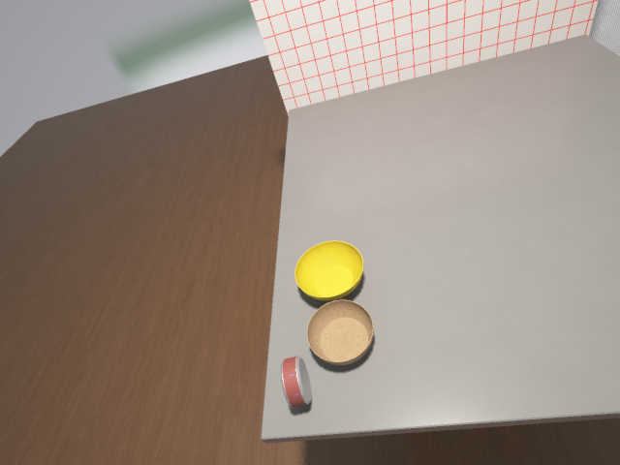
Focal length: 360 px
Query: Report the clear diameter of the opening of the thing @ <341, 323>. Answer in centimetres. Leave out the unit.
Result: 13.0
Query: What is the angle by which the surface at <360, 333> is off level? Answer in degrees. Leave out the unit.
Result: 1
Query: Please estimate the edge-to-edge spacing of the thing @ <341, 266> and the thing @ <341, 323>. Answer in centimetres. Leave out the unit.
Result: 0.7
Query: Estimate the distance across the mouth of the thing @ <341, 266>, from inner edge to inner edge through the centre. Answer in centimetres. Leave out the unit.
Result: 15.4
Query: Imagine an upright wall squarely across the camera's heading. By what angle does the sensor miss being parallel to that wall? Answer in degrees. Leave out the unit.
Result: 44
